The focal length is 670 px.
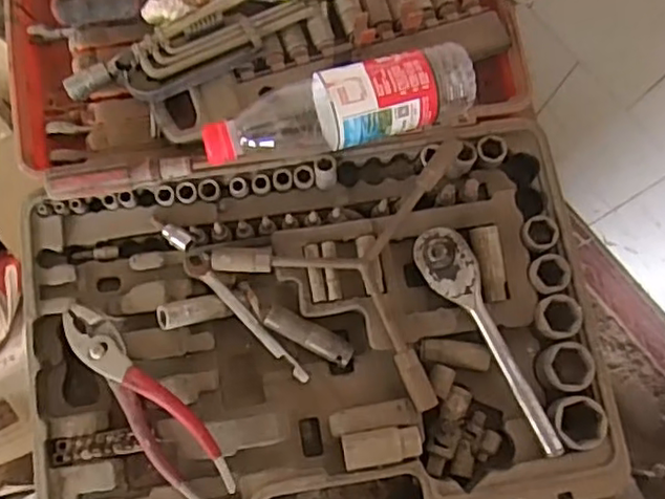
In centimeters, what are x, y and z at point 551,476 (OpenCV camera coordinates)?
(17.6, 18.3, 53.8)

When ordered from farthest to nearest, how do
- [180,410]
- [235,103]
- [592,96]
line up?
[592,96] → [235,103] → [180,410]

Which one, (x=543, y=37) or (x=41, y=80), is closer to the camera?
(x=41, y=80)

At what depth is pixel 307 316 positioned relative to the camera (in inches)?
22.02

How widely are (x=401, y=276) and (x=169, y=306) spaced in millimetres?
196

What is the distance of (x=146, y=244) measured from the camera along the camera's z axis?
0.590 meters

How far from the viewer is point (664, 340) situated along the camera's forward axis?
1.263 m

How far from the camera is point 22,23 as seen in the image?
624 millimetres

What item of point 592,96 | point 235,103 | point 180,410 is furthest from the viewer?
point 592,96

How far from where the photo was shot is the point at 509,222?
0.585 metres

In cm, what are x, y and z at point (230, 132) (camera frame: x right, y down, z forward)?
(-8.1, -9.3, 52.8)

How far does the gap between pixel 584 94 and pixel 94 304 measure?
0.775 meters

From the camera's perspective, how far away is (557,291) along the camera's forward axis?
56.6 centimetres

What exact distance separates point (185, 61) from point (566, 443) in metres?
0.454

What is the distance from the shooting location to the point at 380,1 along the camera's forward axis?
2.033 feet

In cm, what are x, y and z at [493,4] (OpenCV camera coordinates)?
(15.4, -23.5, 63.9)

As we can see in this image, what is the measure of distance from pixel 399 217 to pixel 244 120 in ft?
0.494

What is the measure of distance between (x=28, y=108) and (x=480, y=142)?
0.410 meters

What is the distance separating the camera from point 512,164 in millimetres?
617

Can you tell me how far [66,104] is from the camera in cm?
61.4

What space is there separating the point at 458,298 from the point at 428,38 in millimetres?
244

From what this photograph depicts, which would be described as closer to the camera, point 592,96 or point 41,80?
point 41,80

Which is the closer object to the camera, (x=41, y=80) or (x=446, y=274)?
(x=446, y=274)
